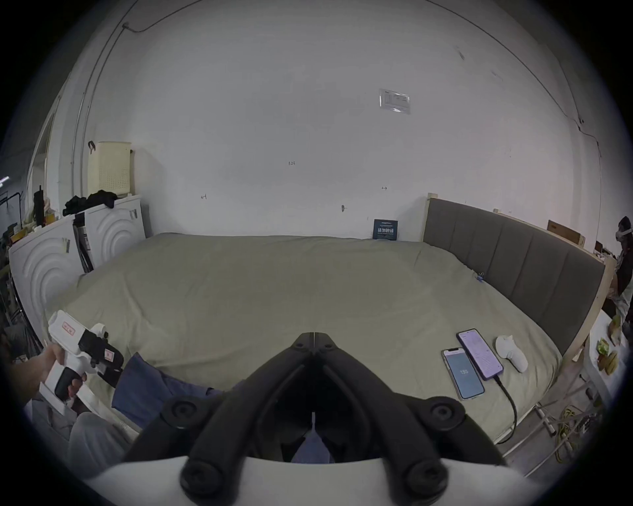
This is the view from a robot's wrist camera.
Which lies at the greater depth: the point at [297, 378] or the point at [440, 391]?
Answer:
The point at [440, 391]
